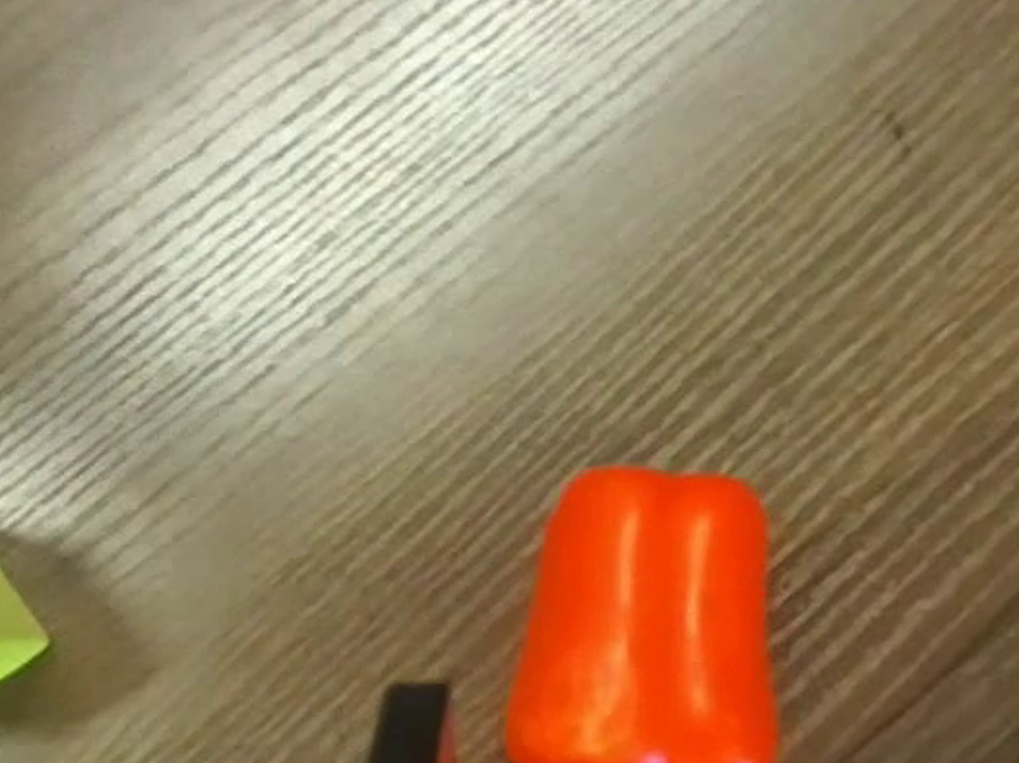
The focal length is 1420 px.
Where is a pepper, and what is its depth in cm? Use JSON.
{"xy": [648, 645], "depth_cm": 24.3}
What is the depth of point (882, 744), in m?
0.28
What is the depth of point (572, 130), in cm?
28.2
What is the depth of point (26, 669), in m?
0.27
